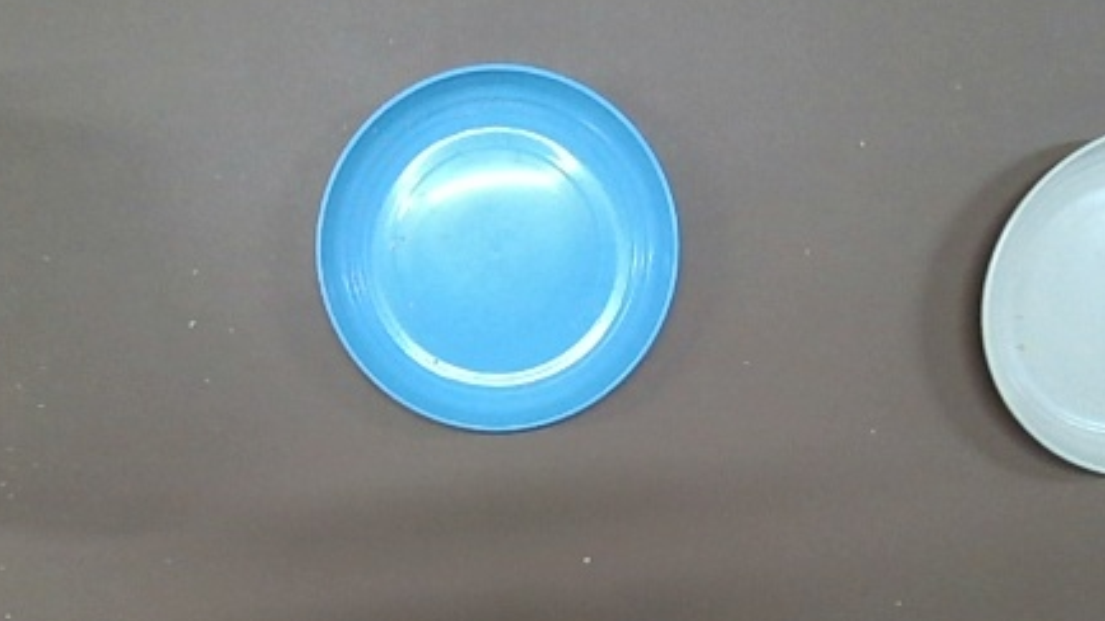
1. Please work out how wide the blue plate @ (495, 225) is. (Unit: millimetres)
~200 millimetres
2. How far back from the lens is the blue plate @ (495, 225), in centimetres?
~55.7 centimetres
